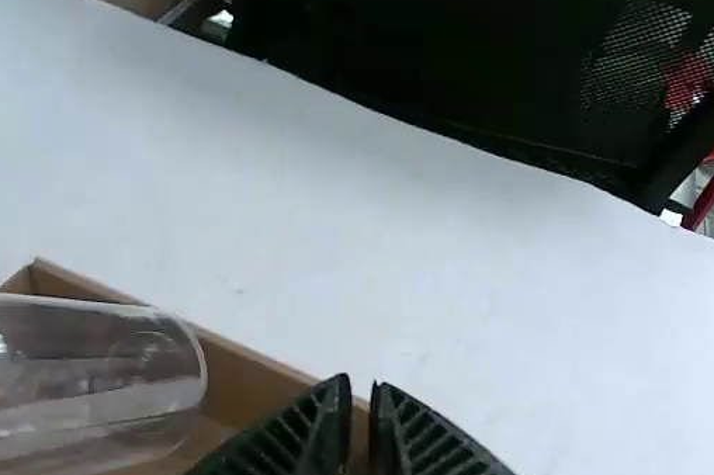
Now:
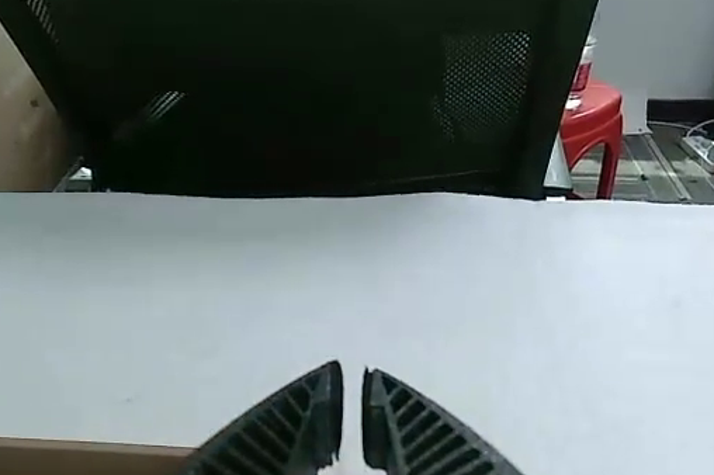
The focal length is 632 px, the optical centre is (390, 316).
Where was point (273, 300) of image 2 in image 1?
[388, 235]
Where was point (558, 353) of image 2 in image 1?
[651, 391]
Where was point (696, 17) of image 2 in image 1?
out of view
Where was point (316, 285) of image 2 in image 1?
[433, 235]
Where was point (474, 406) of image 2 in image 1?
[556, 417]
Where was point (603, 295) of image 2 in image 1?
[710, 347]
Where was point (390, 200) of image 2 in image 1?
[525, 168]
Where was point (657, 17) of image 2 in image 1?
out of view
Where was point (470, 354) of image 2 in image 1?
[565, 362]
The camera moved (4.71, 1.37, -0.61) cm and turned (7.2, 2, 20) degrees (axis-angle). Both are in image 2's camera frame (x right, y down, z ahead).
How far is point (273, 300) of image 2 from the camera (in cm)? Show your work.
In image 1: (388, 235)
Lens distortion: small
With the camera's turn undone = (388, 235) rotated by (-7.2, -2, -20) degrees = (353, 323)
Parallax in x = 353 − 273 = 80 px
Pixels from centre = 353 − 390 = -37 px
Depth = (focal length × move right − pixels from centre × move ahead) / parallax = (632 × 4.71 − (-37) × (-0.61)) / 80 = (2976.72 − 22.57) / 80 = 2954.15 / 80 = 36.9 cm
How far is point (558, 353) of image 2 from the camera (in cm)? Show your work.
In image 1: (651, 391)
Lens distortion: small
With the camera's turn undone = (651, 391) rotated by (-7.2, -2, -20) degrees = (653, 379)
Parallax in x = 653 − 558 = 95 px
Pixels from centre = 653 − 390 = 263 px
Depth = (focal length × move right − pixels from centre × move ahead) / parallax = (632 × 4.71 − 263 × (-0.61)) / 95 = (2976.72 − (-160.43)) / 95 = 3137.15 / 95 = 33.0 cm
